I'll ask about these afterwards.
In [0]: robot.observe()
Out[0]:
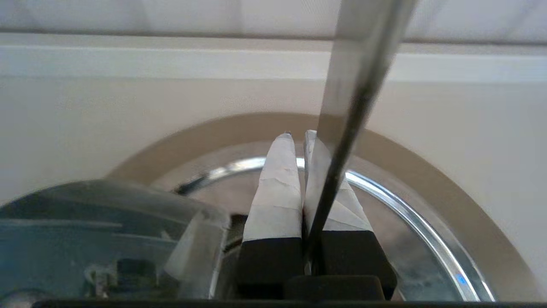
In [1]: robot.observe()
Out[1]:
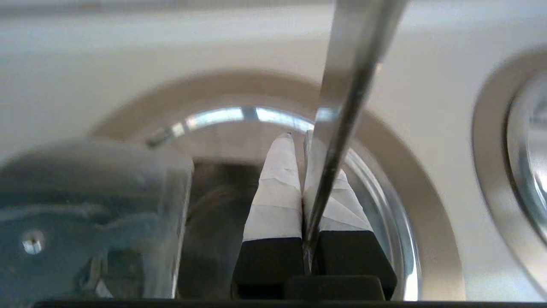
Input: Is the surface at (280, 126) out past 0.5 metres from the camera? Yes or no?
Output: no
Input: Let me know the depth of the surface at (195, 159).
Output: 0.232 metres
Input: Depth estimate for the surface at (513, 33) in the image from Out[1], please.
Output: 0.302 metres
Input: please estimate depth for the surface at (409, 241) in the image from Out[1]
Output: 0.215 metres
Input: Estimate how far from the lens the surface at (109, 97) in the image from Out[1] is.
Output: 0.248 metres
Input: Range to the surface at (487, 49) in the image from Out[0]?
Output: 0.240 metres
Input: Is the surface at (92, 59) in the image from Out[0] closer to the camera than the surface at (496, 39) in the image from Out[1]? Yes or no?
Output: yes
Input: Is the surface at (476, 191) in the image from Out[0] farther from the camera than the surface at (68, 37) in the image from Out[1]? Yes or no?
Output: no
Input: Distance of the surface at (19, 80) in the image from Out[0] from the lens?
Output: 0.240 metres
